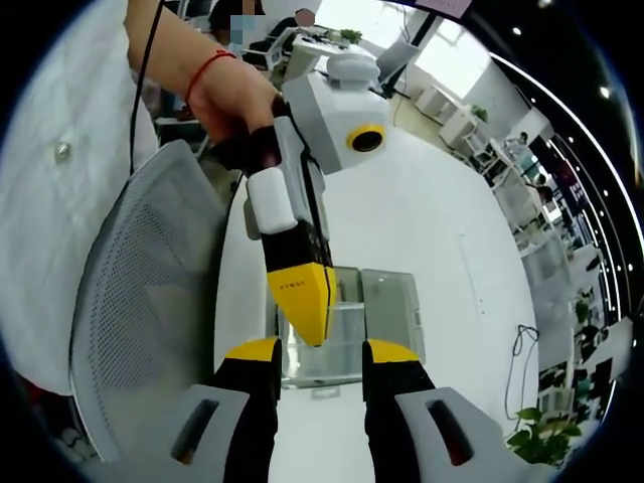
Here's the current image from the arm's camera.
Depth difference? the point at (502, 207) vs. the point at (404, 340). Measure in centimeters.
120.3
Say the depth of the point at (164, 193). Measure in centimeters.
19.0
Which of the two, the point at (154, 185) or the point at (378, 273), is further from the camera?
point at (378, 273)
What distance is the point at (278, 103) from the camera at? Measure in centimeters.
11.9
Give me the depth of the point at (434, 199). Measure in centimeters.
55.1
